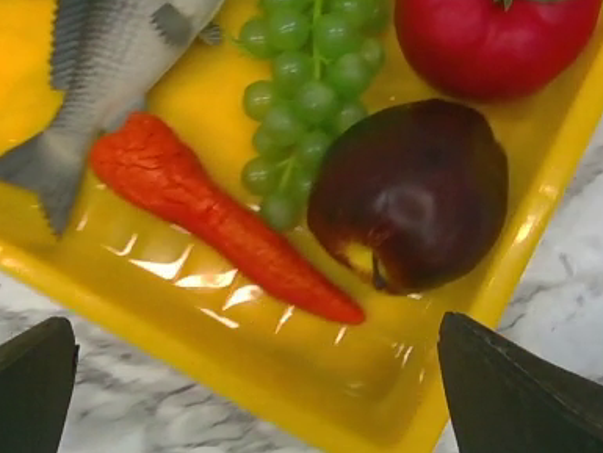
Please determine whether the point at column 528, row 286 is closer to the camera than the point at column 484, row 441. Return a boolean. false
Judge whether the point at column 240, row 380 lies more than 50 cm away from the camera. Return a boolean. false
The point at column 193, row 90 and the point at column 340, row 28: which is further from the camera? the point at column 193, row 90
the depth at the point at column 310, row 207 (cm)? approximately 25.0 cm
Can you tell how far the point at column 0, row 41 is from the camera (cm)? approximately 32.0 cm
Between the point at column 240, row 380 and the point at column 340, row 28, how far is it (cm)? approximately 15.3 cm
